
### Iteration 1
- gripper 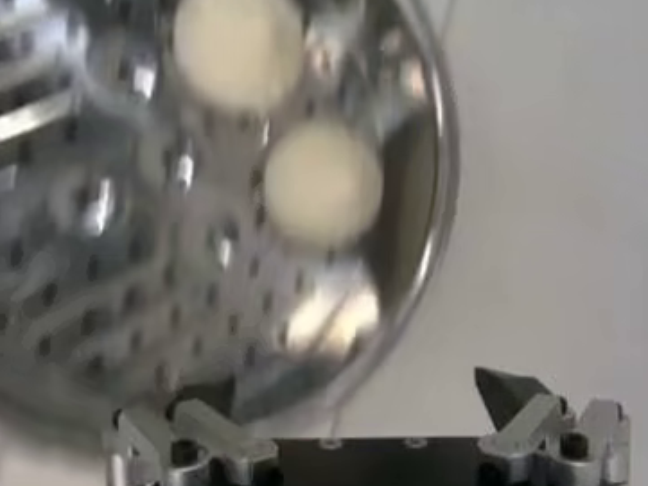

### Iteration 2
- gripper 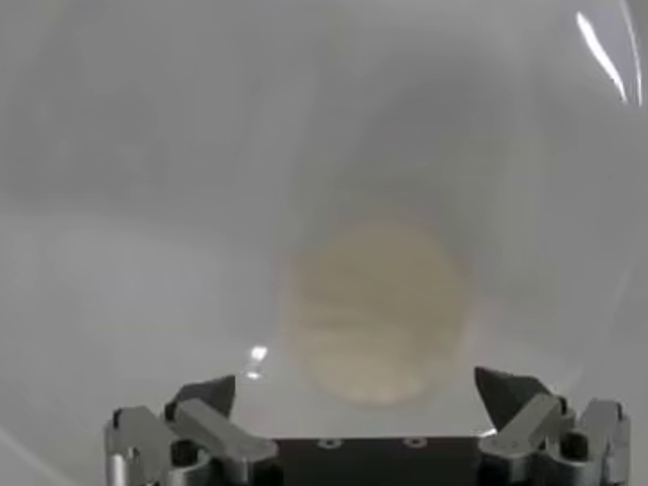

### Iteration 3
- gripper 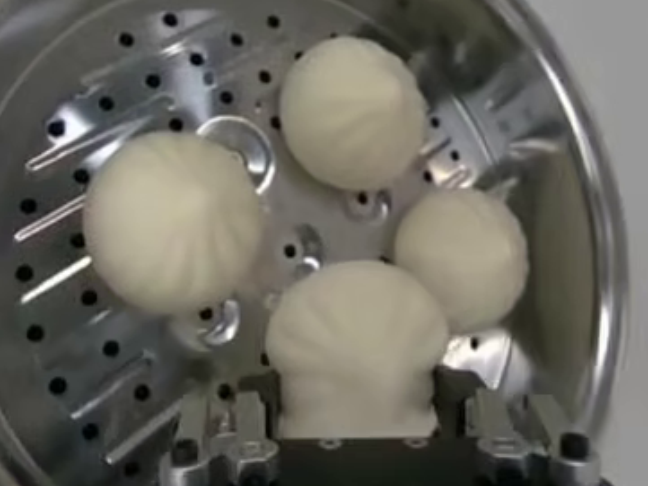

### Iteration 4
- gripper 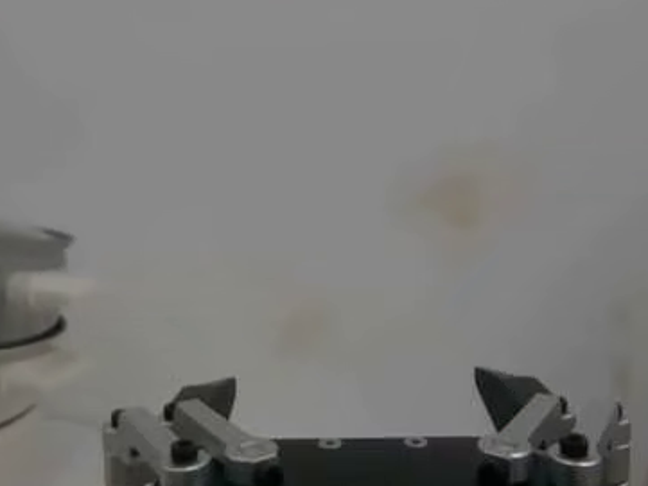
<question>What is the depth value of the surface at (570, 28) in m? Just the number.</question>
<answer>0.66</answer>
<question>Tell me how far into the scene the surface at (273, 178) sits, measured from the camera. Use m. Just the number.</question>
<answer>0.68</answer>
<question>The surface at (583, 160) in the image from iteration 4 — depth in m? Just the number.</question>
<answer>0.67</answer>
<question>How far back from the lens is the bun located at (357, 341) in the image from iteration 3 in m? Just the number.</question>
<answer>0.22</answer>
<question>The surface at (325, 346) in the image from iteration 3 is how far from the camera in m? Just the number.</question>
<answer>0.22</answer>
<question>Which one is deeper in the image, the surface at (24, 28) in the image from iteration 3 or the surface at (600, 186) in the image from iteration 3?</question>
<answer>surface at (600, 186) in the image from iteration 3</answer>
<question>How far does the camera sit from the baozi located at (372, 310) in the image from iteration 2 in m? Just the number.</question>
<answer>0.27</answer>
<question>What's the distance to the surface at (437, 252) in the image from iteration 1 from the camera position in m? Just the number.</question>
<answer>0.32</answer>
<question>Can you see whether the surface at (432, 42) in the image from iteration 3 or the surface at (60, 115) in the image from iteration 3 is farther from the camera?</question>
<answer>surface at (432, 42) in the image from iteration 3</answer>
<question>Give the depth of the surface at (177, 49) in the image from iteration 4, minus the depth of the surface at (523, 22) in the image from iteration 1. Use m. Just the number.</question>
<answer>0.18</answer>
